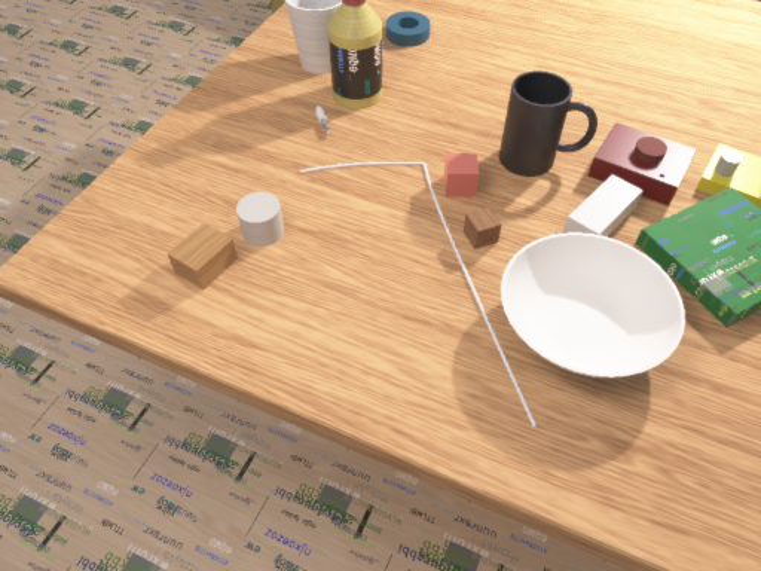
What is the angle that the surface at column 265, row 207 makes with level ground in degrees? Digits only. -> 0
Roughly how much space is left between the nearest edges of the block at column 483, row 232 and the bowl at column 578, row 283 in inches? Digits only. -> 2
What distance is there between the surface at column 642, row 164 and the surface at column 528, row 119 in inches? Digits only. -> 6
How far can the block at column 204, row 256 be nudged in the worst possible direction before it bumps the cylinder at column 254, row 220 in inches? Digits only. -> 1
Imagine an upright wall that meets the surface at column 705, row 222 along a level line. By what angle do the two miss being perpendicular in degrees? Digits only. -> 0
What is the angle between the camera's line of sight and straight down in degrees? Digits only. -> 38
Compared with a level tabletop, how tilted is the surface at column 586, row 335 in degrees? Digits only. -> 0
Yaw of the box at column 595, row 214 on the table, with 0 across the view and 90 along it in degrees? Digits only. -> 47
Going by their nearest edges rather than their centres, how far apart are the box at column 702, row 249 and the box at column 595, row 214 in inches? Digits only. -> 1
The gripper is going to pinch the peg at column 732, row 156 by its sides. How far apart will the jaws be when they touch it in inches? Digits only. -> 1
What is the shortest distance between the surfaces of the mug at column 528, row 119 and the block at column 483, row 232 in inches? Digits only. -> 4
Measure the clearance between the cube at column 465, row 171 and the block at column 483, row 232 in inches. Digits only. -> 2
